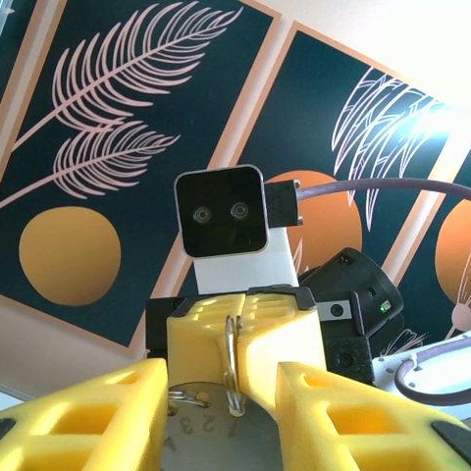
* **the white casing seen at (225, 274) fingertip range:** 10.2 centimetres
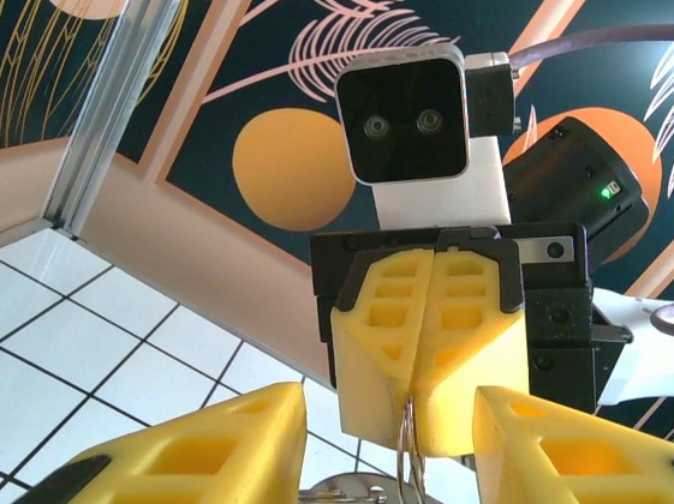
* **the white casing seen at (657, 366) fingertip range:** 25.8 centimetres
